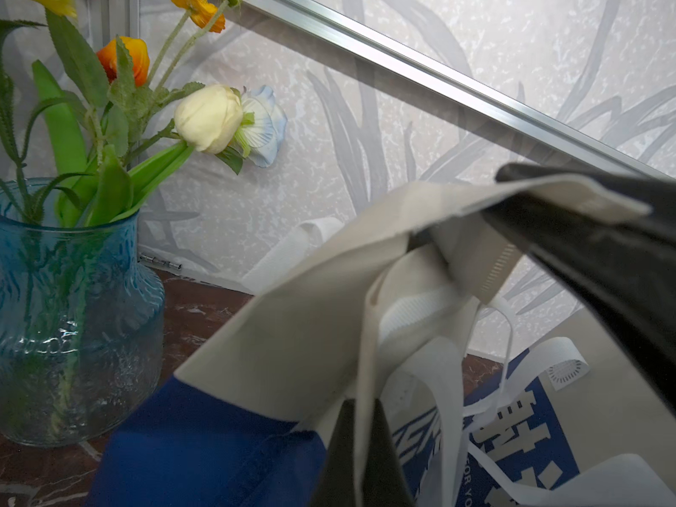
In camera coordinates, point (63, 111) has a depth of 22.6 cm.
Point (348, 66) and point (298, 177) differ in depth, and the closer of them is point (348, 66).
The picture puts point (483, 167) at a depth of 43.9 cm.
The segment joining point (483, 167) and point (255, 106) has a length of 34.4 cm.
Between point (274, 197) and point (107, 416), the one lying at greater depth is point (274, 197).
